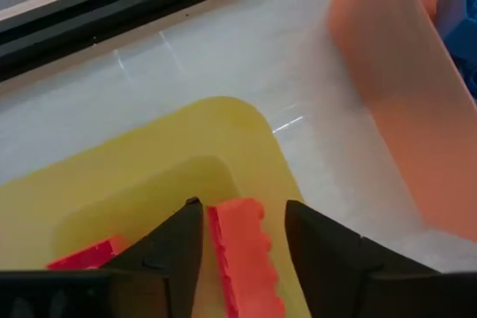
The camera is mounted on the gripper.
pointing at the orange block at 238,256: required horizontal and vertical move
left by 0.2 cm; down by 2.3 cm

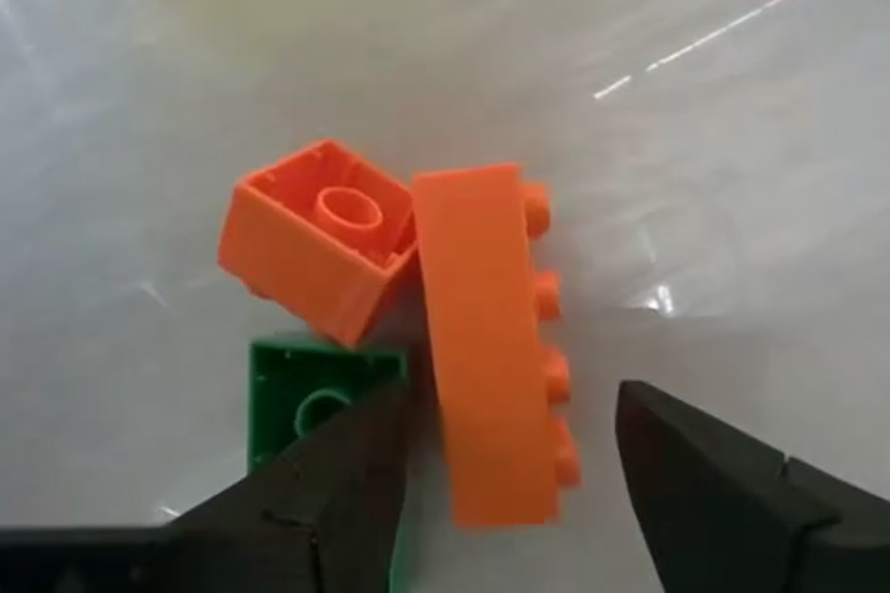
pointing at the smaller orange brick at 318,238: required horizontal and vertical move
left by 3.5 cm; up by 2.9 cm

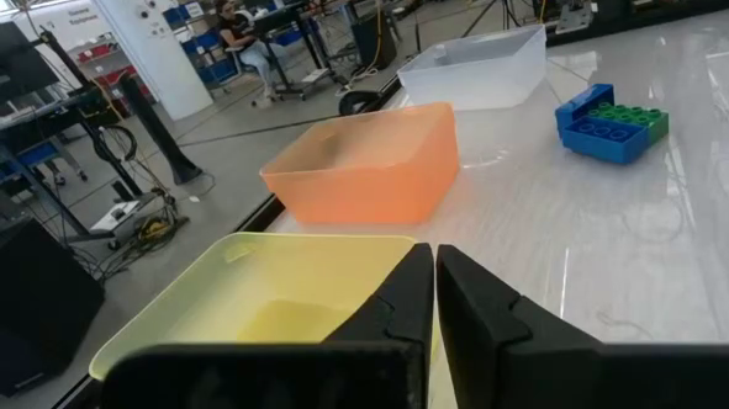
pointing at the yellow tray at 310,298: required horizontal and vertical move
left by 8.2 cm; down by 13.6 cm

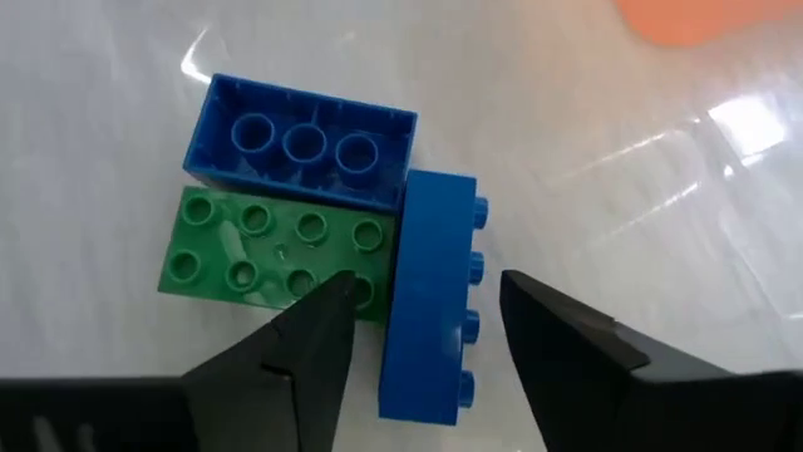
pointing at the green block at 262,251: required horizontal and vertical move
left by 5.1 cm; up by 0.5 cm

